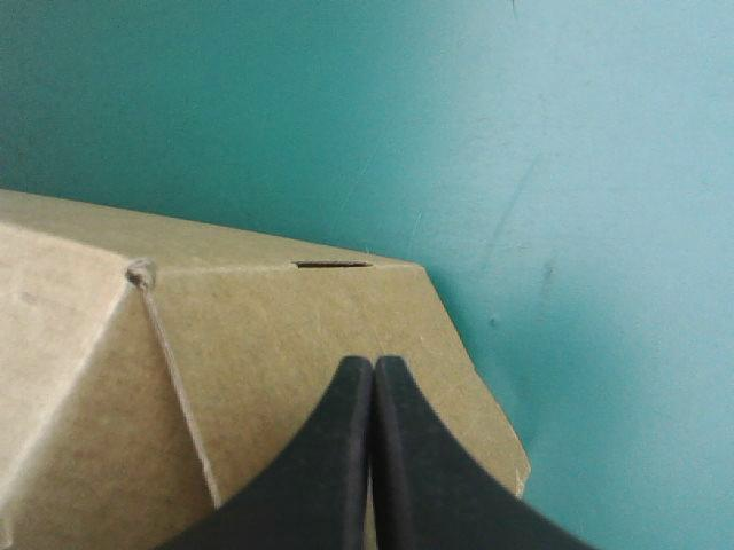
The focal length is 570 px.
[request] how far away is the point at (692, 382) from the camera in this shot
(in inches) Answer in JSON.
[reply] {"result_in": 10.3}
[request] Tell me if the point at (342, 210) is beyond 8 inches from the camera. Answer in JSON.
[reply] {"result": true}
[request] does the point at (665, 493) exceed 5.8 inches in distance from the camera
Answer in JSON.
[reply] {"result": true}
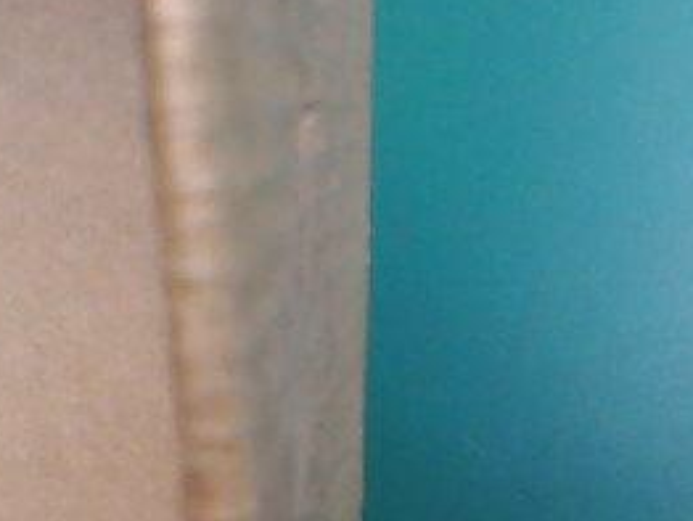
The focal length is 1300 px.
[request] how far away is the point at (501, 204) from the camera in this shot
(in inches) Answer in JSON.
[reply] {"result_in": 15.8}
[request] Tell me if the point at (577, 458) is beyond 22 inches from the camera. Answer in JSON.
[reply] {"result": false}
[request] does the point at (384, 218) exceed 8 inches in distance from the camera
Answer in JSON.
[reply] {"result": true}
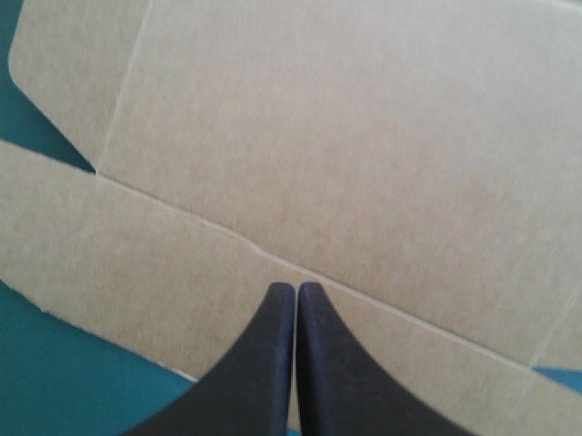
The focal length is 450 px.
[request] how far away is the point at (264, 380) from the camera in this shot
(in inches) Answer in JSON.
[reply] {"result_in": 2.9}
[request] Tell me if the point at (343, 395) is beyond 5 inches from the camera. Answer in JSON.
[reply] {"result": false}
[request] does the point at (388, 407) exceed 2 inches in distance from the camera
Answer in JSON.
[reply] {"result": true}
